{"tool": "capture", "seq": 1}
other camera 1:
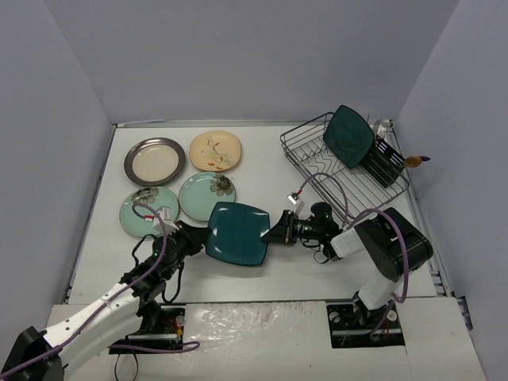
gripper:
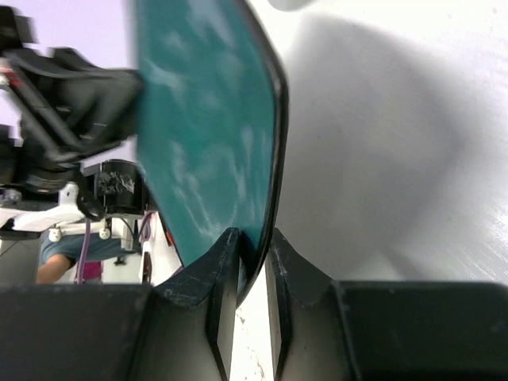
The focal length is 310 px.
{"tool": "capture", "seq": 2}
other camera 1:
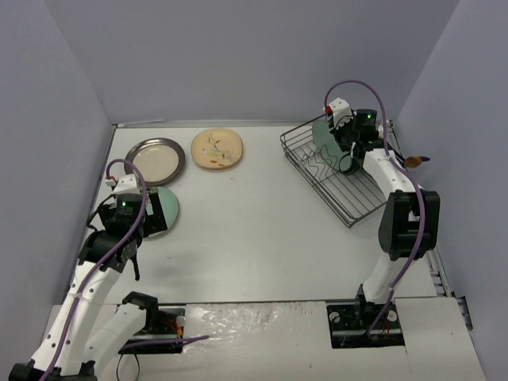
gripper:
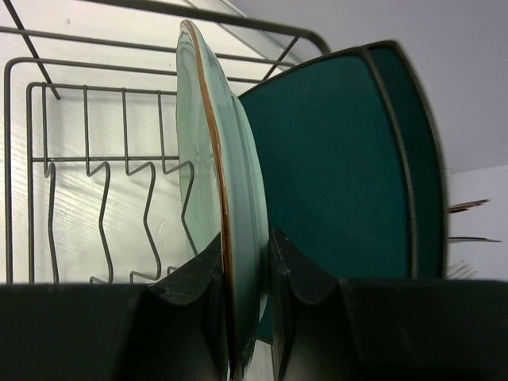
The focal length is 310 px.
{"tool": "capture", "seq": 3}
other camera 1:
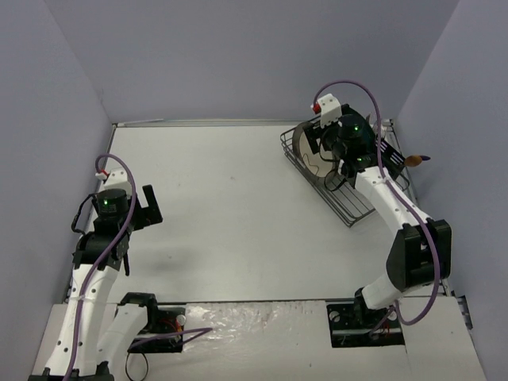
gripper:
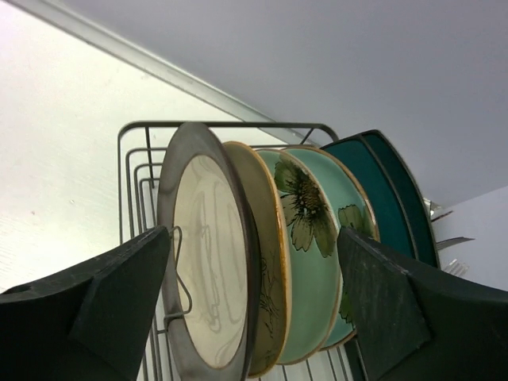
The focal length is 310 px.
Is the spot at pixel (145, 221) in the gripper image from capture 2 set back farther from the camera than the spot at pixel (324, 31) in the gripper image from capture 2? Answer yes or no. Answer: No.
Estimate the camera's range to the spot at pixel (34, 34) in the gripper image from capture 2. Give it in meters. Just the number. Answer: 0.203
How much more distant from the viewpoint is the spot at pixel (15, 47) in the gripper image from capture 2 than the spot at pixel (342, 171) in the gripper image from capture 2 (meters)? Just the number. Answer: 0.086
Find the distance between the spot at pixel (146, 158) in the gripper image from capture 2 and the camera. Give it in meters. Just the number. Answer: 0.290
